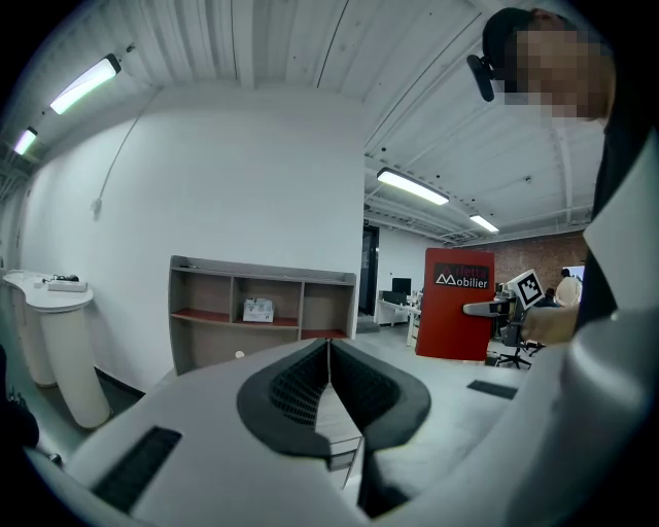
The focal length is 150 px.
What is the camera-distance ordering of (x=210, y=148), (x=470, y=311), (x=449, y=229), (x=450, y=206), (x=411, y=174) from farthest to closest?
(x=449, y=229), (x=450, y=206), (x=411, y=174), (x=210, y=148), (x=470, y=311)

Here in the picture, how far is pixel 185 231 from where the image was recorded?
2.086 feet

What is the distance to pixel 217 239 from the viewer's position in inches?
27.08

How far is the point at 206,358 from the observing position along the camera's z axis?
624 millimetres

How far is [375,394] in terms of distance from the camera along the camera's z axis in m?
0.065

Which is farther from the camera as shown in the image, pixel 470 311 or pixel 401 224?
pixel 401 224

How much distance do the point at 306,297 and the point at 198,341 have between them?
24.85 inches

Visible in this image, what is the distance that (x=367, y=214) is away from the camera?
12.548 feet

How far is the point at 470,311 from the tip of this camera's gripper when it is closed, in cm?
33.9

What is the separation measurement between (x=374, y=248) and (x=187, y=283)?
4.097m

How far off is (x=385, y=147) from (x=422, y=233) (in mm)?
3440

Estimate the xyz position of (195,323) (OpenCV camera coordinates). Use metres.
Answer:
(-0.684, 0.302, 0.622)

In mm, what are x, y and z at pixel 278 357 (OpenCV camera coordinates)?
(-32, 58, 87)

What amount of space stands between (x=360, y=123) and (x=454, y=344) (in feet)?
4.946

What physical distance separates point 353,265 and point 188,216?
3.151 feet

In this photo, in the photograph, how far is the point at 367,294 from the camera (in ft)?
13.495

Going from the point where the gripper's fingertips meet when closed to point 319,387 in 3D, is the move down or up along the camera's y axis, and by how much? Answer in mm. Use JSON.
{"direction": "down", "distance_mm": 35}

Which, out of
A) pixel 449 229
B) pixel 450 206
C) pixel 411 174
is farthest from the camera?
pixel 449 229

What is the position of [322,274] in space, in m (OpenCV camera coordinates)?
(-0.035, 0.052, 0.831)

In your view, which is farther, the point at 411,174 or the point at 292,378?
the point at 411,174

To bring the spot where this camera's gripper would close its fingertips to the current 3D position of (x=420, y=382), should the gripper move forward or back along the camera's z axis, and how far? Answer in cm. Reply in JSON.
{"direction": "back", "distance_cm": 5.6}

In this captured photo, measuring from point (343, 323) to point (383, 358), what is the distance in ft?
2.658

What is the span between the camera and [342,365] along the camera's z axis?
0.094 metres

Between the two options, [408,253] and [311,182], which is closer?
[311,182]

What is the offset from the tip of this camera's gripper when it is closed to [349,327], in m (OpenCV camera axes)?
(0.097, 0.274, 0.658)

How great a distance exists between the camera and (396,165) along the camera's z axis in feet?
6.447

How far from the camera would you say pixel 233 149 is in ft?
2.338
